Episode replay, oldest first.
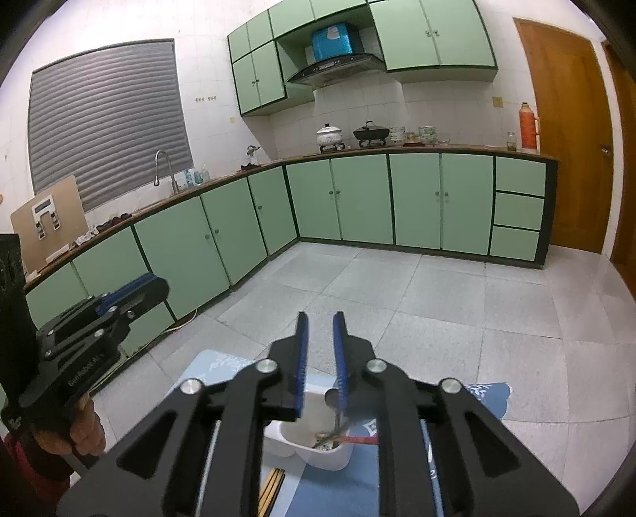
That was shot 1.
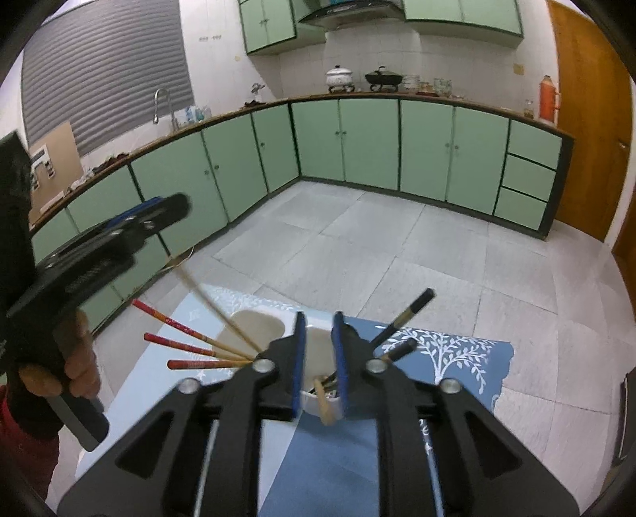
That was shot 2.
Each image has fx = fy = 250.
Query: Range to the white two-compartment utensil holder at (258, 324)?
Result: 0.27 m
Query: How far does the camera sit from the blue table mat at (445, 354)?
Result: 0.31 m
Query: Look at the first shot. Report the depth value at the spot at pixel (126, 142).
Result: 1.26 m
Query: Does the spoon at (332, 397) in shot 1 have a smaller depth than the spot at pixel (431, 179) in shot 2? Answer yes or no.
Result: Yes
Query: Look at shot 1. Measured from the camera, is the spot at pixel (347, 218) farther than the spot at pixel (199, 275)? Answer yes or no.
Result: Yes
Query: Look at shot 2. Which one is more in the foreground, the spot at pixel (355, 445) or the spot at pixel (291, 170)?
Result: The spot at pixel (355, 445)
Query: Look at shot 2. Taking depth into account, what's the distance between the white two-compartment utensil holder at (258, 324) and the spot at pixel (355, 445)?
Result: 0.19 m
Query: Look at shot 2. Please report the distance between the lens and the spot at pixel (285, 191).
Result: 2.04 m
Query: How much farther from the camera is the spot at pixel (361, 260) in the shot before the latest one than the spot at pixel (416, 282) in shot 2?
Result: 0.71 m
